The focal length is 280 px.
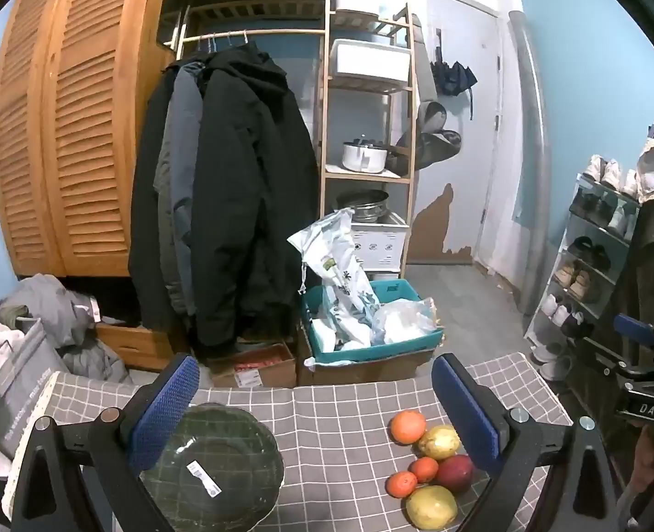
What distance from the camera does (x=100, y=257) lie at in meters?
0.659

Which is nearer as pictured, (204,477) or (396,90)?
(204,477)

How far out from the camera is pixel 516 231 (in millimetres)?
1596

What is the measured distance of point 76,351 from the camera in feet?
2.055

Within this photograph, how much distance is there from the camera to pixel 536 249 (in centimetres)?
131.6

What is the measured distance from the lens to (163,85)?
516 mm

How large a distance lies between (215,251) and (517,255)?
1.857 meters

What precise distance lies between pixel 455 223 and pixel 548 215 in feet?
2.304

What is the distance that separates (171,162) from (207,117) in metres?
0.132

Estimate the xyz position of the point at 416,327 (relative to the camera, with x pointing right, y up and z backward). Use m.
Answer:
(0.249, -0.167, -0.736)

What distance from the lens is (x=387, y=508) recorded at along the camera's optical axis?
30.2cm

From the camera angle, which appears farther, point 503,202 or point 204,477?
point 503,202

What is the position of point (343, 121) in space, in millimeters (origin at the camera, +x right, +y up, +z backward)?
(73, 577, -1027)

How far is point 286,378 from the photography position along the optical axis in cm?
85.4

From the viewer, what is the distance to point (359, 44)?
2.031 ft

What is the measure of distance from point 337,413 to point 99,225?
0.799m

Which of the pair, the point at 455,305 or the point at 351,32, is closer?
the point at 351,32

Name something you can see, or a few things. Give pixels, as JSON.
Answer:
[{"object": "green glass bowl", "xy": [215, 473]}]
